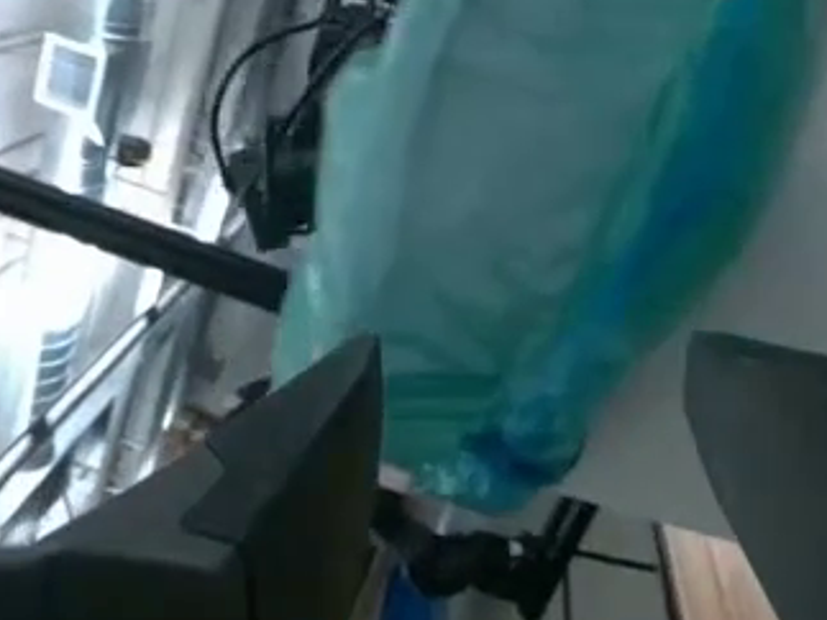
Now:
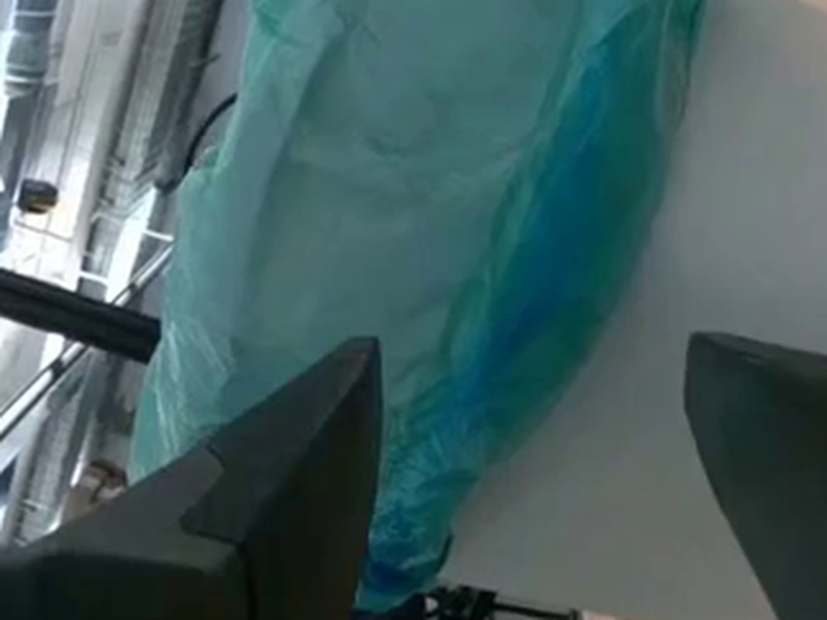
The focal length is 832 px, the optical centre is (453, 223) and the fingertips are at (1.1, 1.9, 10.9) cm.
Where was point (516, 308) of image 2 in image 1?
[674, 195]
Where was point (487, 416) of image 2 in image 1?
[636, 306]
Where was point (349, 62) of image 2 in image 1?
out of view
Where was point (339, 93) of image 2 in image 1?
out of view
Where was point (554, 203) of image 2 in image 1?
[711, 96]
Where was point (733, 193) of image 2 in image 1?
out of view
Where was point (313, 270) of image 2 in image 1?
[473, 166]
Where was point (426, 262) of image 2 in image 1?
[582, 152]
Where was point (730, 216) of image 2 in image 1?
out of view
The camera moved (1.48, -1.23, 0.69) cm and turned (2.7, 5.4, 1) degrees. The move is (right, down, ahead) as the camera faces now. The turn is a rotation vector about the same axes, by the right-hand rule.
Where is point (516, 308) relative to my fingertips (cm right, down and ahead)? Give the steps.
Match in image 1: (674, 195)
Lens distortion: small
With the camera's turn undone = (674, 195) rotated by (-2.7, -5.4, -1) degrees = (592, 231)
Disparity in y = 231 - 308 = -77 px
Pixels from centre = 231 - 223 = 8 px
Depth = (focal length * move down - pixels from centre * move ahead) / disparity = (832 * (-1.23) - 8 * 0.69) / (-77) = (-1023.36 - 5.52) / (-77) = -1028.88 / (-77) = 13.4 cm
Right of the camera = (x - centre x) * depth / focal length = (516 - 453) * 13.4 / 832 = 1.0 cm
Down from the camera = (y - centre y) * depth / focal length = (308 - 223) * 13.4 / 832 = 1.4 cm
Offset = (right, down, depth) - fingertips = (1.0, 1.4, 13.4) - (1.1, 1.9, 10.9) = (-0.1, -0.5, 2.5) cm
Would closing now pinch that exact spot? no
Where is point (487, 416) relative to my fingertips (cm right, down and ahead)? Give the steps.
Match in image 1: (636, 306)
Lens distortion: small
With the camera's turn undone = (636, 306) rotated by (-2.7, -5.4, -1) degrees = (558, 342)
Disparity in y = 342 - 416 = -74 px
Pixels from centre = 342 - 223 = 119 px
Depth = (focal length * move down - pixels from centre * move ahead) / disparity = (832 * (-1.23) - 119 * 0.69) / (-74) = (-1023.36 - 82.11) / (-74) = -1105.47 / (-74) = 14.9 cm
Right of the camera = (x - centre x) * depth / focal length = (487 - 453) * 14.9 / 832 = 0.6 cm
Down from the camera = (y - centre y) * depth / focal length = (416 - 223) * 14.9 / 832 = 3.5 cm
Offset = (right, down, depth) - fingertips = (0.6, 3.5, 14.9) - (1.1, 1.9, 10.9) = (-0.5, 1.6, 4.0) cm
Would closing now pinch that exact spot? no
